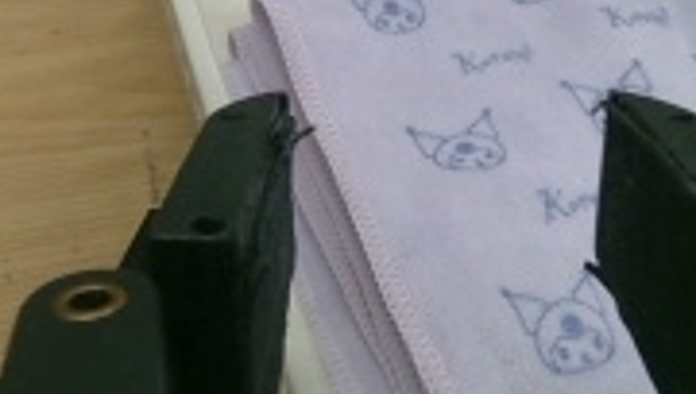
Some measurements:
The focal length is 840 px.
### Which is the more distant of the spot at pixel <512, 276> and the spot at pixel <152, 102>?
the spot at pixel <152, 102>

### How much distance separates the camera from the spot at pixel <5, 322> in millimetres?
224 millimetres

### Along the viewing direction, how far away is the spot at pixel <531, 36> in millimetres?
265 millimetres

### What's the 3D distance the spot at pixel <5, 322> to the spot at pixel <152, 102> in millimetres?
85 millimetres

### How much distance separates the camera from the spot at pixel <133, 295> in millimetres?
70 millimetres

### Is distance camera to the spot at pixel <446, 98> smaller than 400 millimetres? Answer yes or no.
yes

